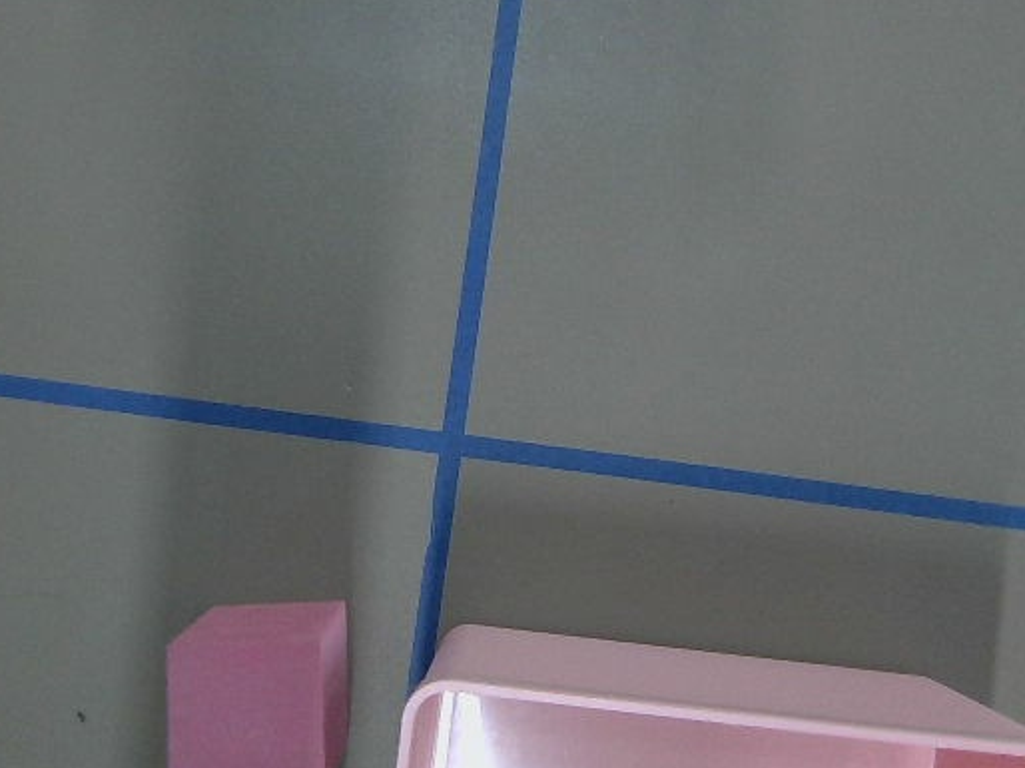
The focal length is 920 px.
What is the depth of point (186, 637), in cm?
36.5
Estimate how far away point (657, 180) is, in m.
0.419
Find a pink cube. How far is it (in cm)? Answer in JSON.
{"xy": [256, 673], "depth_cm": 35.3}
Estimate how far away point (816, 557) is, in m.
0.417
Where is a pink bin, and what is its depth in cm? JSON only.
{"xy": [527, 723], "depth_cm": 41.4}
